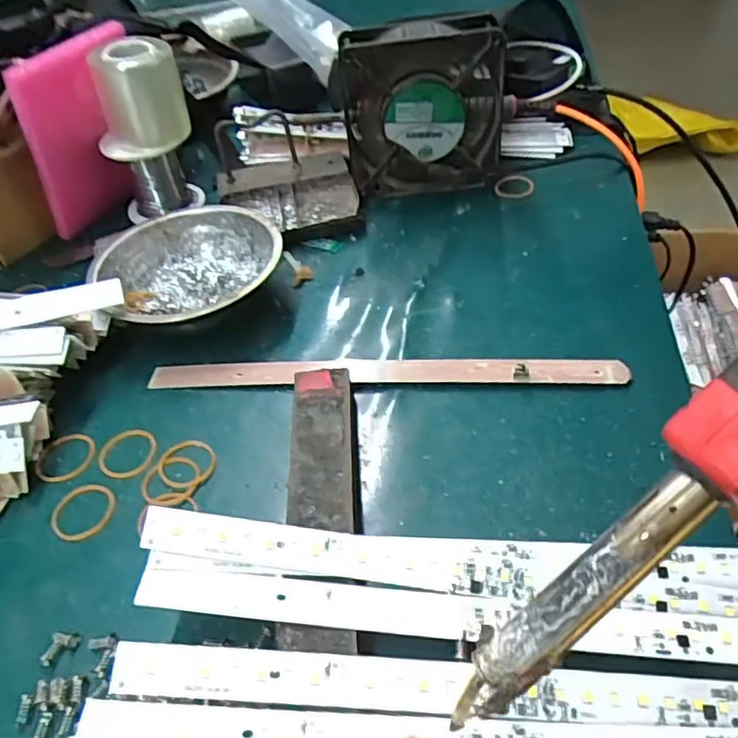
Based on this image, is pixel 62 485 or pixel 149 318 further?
pixel 149 318

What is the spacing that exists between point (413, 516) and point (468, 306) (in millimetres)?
161

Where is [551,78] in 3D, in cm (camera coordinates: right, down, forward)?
(17.1, -27.1, 55.9)

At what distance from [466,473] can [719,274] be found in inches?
39.27

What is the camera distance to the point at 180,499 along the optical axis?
31.3 cm

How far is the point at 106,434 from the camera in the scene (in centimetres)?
35.2

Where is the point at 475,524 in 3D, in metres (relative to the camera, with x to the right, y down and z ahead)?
(0.051, 0.075, 0.287)

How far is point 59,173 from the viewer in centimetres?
46.3

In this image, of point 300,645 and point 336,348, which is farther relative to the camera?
point 336,348

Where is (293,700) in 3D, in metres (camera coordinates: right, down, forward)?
(-0.028, 0.122, 0.220)

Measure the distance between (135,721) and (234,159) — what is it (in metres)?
0.452

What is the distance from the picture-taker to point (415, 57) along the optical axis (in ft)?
1.447

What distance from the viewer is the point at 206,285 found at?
405mm

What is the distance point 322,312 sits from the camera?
0.409 meters

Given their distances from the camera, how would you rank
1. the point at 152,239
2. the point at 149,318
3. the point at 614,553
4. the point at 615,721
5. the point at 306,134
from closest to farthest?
the point at 614,553 → the point at 615,721 → the point at 149,318 → the point at 152,239 → the point at 306,134

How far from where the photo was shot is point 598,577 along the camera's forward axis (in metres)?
0.171

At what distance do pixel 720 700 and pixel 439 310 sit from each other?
0.830 feet

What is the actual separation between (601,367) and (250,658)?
240 mm

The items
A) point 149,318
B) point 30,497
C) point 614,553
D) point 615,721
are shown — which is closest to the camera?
point 614,553

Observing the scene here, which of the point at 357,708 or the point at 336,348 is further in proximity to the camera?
the point at 336,348

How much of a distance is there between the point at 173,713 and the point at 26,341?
9.22 inches

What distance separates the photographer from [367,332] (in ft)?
1.282

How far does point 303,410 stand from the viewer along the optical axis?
325 mm
